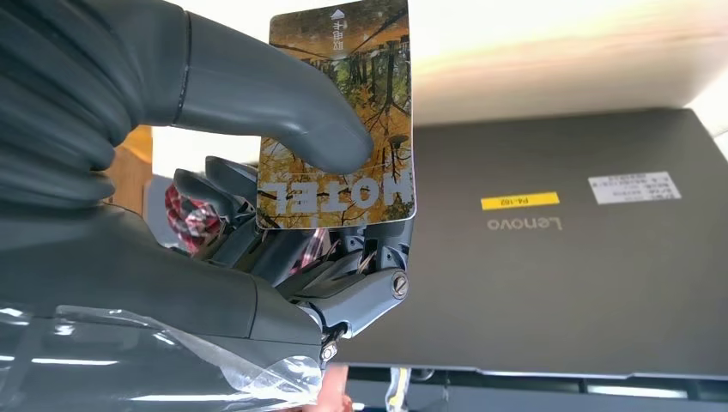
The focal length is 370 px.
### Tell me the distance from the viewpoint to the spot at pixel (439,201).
33.5 cm

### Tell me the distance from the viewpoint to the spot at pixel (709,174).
30.0 cm

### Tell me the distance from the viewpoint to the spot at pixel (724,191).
29.0 cm

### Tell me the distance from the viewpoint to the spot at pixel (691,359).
23.1 cm

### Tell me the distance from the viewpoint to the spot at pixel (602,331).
24.8 cm

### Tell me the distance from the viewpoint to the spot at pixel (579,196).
31.0 cm

